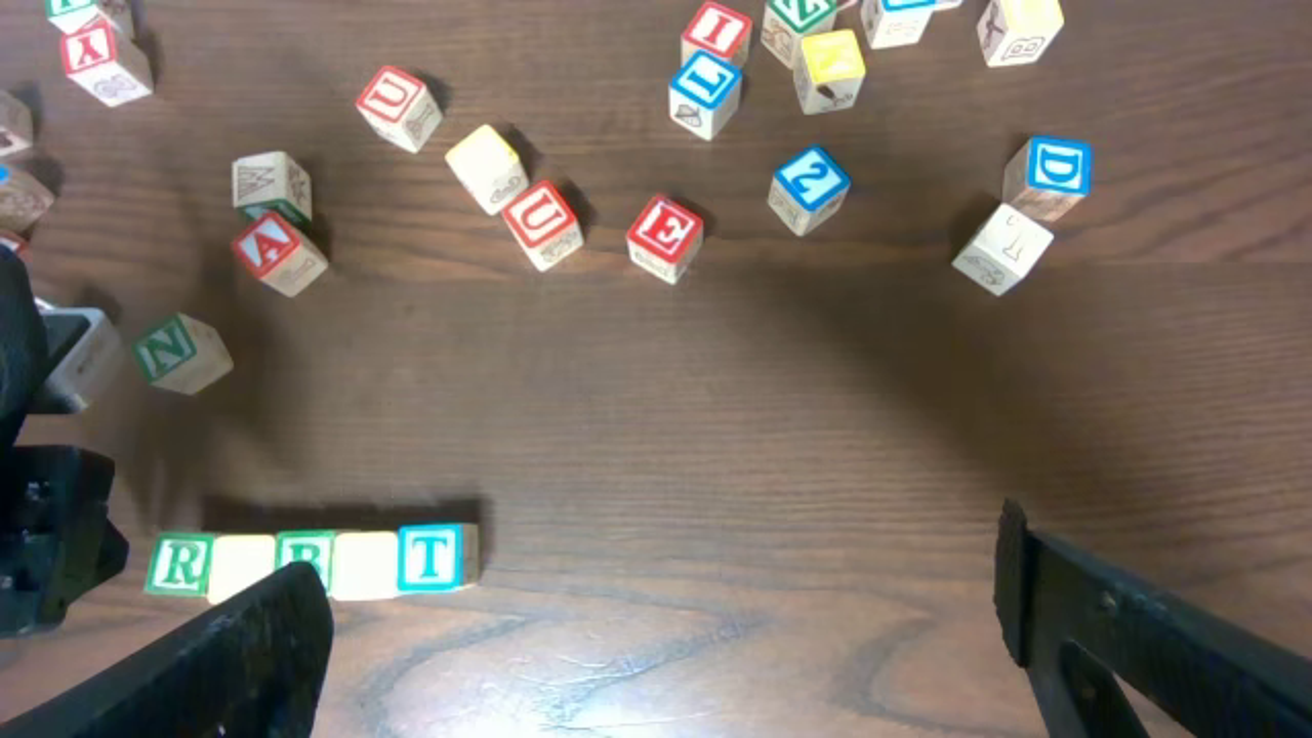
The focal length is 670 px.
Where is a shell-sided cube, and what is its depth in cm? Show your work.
Position in the image: (1005, 249)
Edges: (978, 231), (1029, 269)
Size in the image = sqrt((1029 - 978)^2 + (269 - 231)^2) = 64 px
Actual size: about 3.1 cm
Depth = focal length * actual size / size in the image = 670 * 3.1 / 64 = 32.5 cm
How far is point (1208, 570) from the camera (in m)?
0.320
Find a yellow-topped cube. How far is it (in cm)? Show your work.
Position in the image: (827, 74)
Edges: (796, 77), (863, 66)
Size in the image = sqrt((863 - 796)^2 + (77 - 66)^2) = 68 px
Actual size: about 3.6 cm
Depth = focal length * actual size / size in the image = 670 * 3.6 / 68 = 35.5 cm
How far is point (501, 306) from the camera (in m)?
0.370
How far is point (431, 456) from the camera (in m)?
0.351
